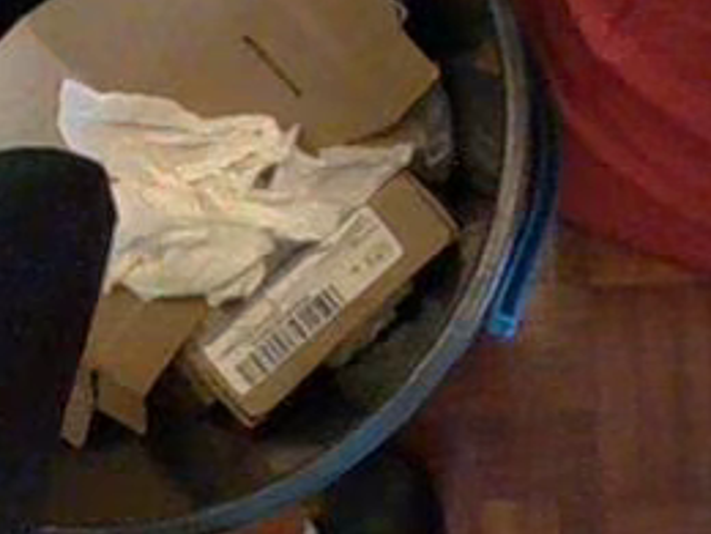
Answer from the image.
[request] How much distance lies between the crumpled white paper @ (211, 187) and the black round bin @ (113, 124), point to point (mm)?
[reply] Approx. 52 mm
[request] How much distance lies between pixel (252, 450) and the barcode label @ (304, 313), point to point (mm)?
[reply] Approx. 69 mm
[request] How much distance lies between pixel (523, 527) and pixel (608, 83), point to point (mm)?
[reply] Approx. 335 mm
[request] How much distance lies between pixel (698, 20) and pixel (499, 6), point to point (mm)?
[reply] Approx. 85 mm
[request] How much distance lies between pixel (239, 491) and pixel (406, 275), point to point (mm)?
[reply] Approx. 134 mm
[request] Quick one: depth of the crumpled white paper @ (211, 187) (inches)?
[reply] Approx. 19.5 in
